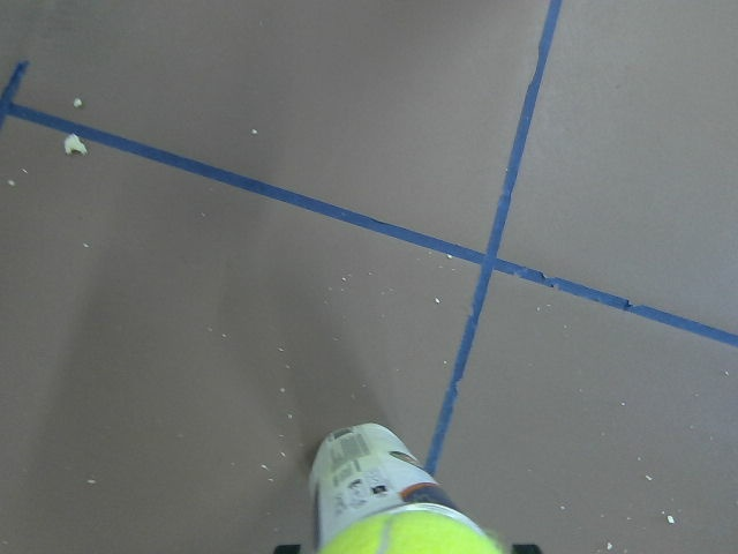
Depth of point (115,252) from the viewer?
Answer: Looks like 412 mm.
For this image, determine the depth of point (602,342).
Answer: Estimated at 453 mm.
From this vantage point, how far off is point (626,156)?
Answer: Estimated at 470 mm.
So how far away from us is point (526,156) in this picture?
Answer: Approximately 459 mm.
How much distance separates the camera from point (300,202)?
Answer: Looks like 432 mm.
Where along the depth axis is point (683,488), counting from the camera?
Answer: 450 mm from the camera.
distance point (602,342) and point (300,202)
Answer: Looks like 278 mm.
